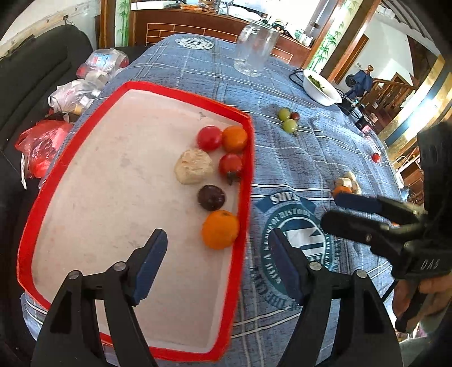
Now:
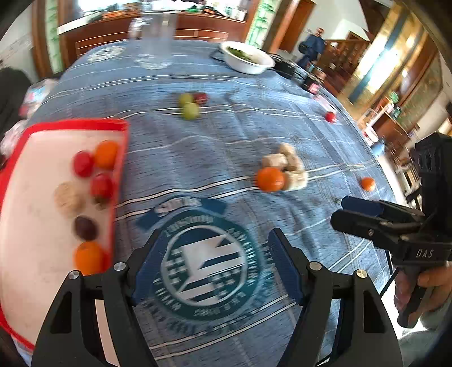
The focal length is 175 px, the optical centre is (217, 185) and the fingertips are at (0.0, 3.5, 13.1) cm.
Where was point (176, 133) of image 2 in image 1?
[282, 141]
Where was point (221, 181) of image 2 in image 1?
[314, 188]
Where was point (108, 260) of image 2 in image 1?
[240, 229]
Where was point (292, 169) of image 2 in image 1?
[354, 192]
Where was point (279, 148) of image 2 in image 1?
[346, 174]
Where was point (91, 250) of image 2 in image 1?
[233, 218]
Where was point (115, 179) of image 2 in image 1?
[246, 162]
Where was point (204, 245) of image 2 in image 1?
[301, 233]
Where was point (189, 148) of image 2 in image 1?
[292, 155]
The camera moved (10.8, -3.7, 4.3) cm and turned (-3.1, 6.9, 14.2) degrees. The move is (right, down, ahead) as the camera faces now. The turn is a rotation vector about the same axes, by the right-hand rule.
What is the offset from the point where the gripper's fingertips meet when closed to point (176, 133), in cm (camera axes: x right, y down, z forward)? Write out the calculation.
Match in image 1: (282, 141)
Lens distortion: too large to triangulate
Depth ≈ 22.1 cm
Right of the camera ≈ -5.5 cm
Down from the camera ≈ -6.9 cm
From the fingertips = (right, down, depth) - fingertips = (-5.5, -6.9, 22.1) - (0.0, 3.5, 13.1) = (-5.5, -10.4, 9.0) cm
Between the fingers? no
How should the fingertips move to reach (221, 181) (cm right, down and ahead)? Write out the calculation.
Match in image 1: (314, 188)
Lens distortion: too large to triangulate
Depth ≈ 20.8 cm
Right of the camera = (x - centre x) * depth / focal length = (221 - 217) * 20.8 / 175 = 0.5 cm
Down from the camera = (y - centre y) * depth / focal length = (181 - 185) * 20.8 / 175 = -0.5 cm
From the fingertips = (right, down, depth) - fingertips = (0.5, -0.5, 20.8) - (0.0, 3.5, 13.1) = (0.5, -4.0, 7.7) cm
Between the fingers? no
